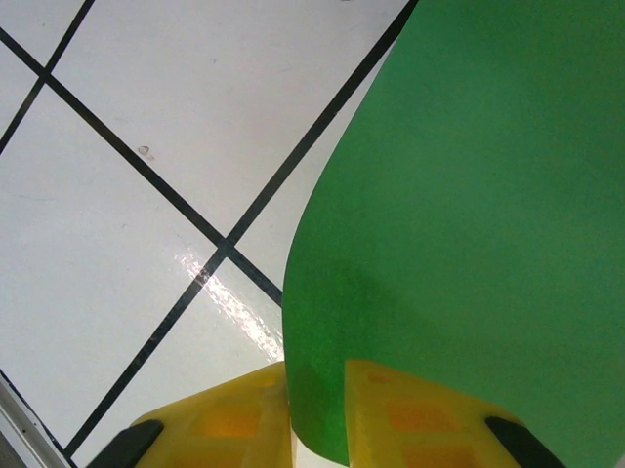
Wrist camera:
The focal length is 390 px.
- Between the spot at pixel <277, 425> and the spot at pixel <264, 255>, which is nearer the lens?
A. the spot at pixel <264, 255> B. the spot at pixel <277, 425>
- B. the spot at pixel <277, 425>
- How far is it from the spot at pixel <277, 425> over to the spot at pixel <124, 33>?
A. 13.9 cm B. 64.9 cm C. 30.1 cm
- A. 13.9 cm
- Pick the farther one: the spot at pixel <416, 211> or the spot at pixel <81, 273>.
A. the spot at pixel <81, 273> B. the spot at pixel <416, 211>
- A. the spot at pixel <81, 273>
